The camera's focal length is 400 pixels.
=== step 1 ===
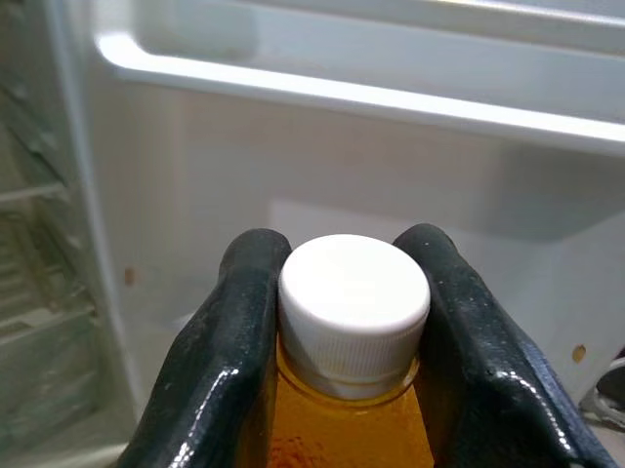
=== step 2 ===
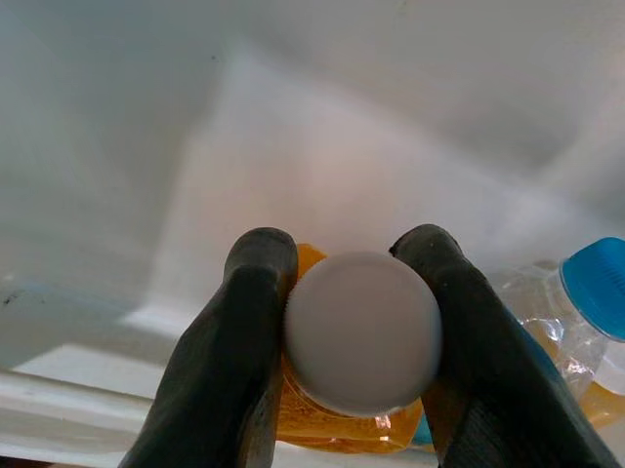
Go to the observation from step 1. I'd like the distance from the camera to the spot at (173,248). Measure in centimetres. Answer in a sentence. The range from the camera to the spot at (173,248) is 33.4 centimeters.
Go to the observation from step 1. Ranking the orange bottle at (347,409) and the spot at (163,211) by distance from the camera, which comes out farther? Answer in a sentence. From the camera's viewpoint, the farther of the orange bottle at (347,409) and the spot at (163,211) is the spot at (163,211).
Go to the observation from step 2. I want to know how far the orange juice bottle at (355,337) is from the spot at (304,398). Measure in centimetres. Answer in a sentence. The distance from the orange juice bottle at (355,337) to the spot at (304,398) is 1.9 centimeters.
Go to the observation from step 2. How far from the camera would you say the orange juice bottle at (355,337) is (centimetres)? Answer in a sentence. Measured from the camera, the orange juice bottle at (355,337) is 6.8 centimeters away.
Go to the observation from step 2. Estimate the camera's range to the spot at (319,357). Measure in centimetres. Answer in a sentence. The estimated depth of the spot at (319,357) from the camera is 6.7 centimeters.
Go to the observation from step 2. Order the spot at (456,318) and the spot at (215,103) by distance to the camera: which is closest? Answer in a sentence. Comparing how far the spot at (456,318) and the spot at (215,103) are from the camera, the nearer is the spot at (456,318).
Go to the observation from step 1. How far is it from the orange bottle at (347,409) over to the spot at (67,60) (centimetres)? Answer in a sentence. In the real scene, the orange bottle at (347,409) and the spot at (67,60) are separated by 21.2 centimeters, point to point.
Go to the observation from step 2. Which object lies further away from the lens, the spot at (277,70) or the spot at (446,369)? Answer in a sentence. Of the spot at (277,70) and the spot at (446,369), the more remote from the camera is the spot at (277,70).
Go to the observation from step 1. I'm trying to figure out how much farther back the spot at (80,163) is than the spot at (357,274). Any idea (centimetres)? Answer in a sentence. The spot at (80,163) is farther from the camera than the spot at (357,274) by 14.5 centimeters.
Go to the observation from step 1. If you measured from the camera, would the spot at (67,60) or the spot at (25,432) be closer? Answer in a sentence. Of the spot at (67,60) and the spot at (25,432), nearest the camera position is the spot at (67,60).
